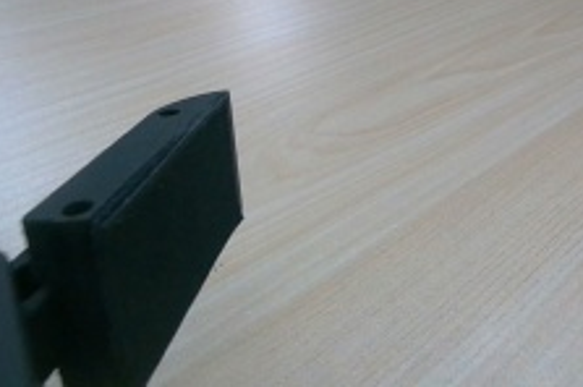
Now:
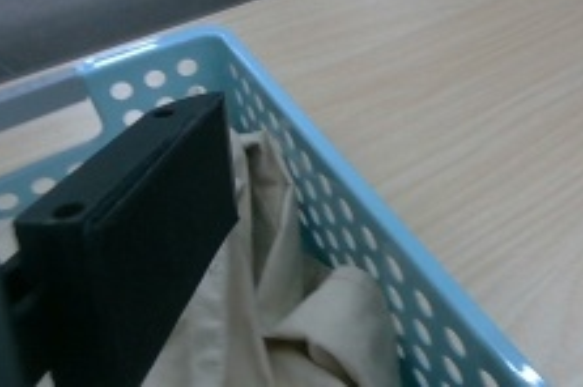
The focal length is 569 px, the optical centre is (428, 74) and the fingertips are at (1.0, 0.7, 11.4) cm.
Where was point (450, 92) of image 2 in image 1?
[164, 39]
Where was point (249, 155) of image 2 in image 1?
out of view
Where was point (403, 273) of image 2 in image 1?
out of view
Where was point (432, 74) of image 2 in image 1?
[153, 28]
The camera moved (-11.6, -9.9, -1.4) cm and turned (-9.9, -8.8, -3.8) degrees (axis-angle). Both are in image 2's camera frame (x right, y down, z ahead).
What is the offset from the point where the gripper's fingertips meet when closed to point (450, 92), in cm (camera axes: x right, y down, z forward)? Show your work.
Match in image 1: (164, 39)
Lens distortion: small
Without the rotation = (164, 39) rotated by (9.9, 8.8, 3.8) degrees = (264, -71)
Shift in x = 264 - 450 = -186 px
Pixels from centre = 264 - 428 = -164 px
Depth = (focal length × move right - pixels from centre × move ahead) / shift = (569 × (-11.6) - (-164) × (-1.4)) / (-186) = (-6600.4 - 229.6) / (-186) = -6830 / (-186) = 36.7 cm
Right of the camera = (x - centre x) × depth / focal length = (450 - 428) × 36.7 / 569 = 1.4 cm
Down from the camera = (y - centre y) × depth / focal length = (92 - 74) × 36.7 / 569 = 1.2 cm
Offset = (right, down, depth) - fingertips = (1.4, 1.2, 36.7) - (1.0, 0.7, 11.4) = (0.4, 0.5, 25.3) cm
Would closing now pinch that exact spot? no
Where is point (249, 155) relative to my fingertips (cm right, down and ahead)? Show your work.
Match in image 1: out of view, so can't triangulate
Depth by eye ≈ 24.6 cm
Right of the camera = (x - centre x) × depth / focal length = (249 - 428) × 24.6 / 569 = -7.7 cm
Down from the camera = (y - centre y) × depth / focal length = (155 - 74) × 24.6 / 569 = 3.5 cm
Offset = (right, down, depth) - fingertips = (-7.7, 3.5, 24.6) - (1.0, 0.7, 11.4) = (-8.7, 2.8, 13.2) cm
Would closing now pinch that exact spot? no
